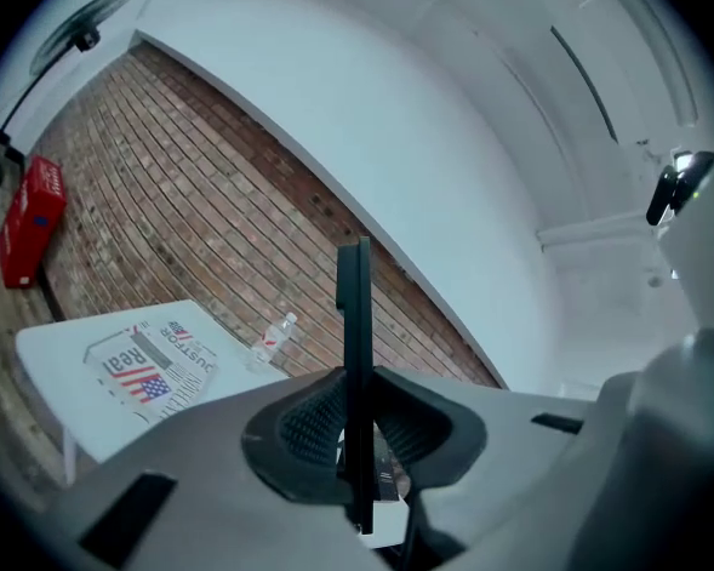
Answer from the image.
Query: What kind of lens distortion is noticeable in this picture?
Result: Wide-angle fisheye distortion
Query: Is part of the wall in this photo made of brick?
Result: Yes, it is.
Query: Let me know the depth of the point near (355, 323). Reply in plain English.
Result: About 11.0 centimetres from the camera.
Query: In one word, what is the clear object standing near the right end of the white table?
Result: Bottle
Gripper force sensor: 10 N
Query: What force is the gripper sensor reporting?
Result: The gripper sensor is reporting a force of 10 N.
